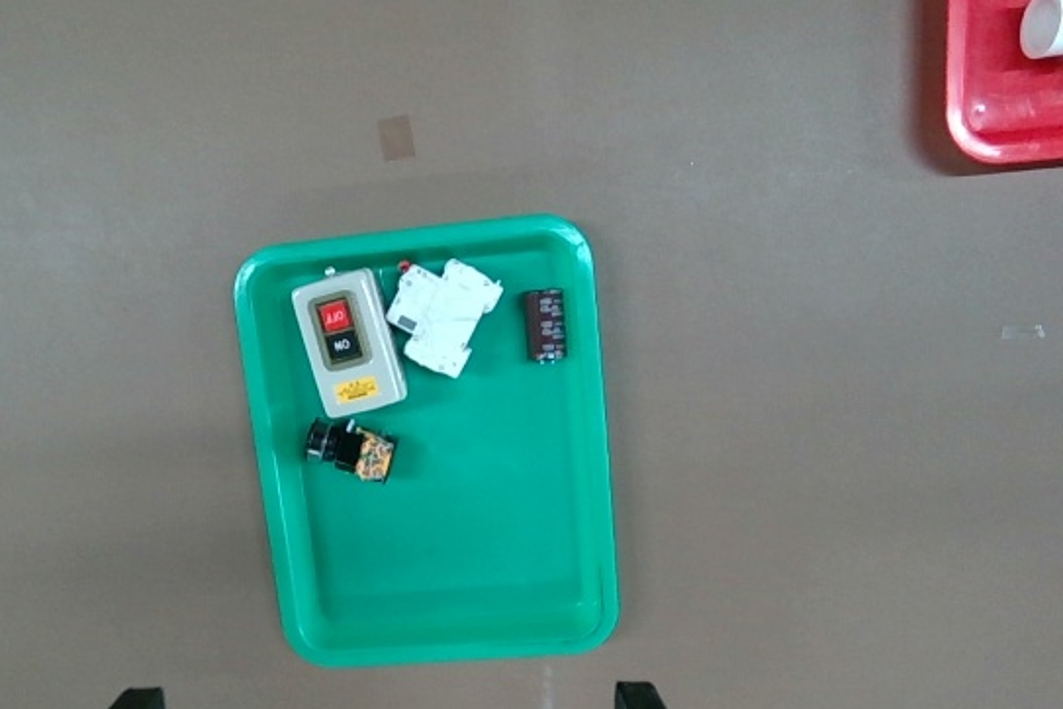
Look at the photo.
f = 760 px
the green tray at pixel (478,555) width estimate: 10.3 inches.
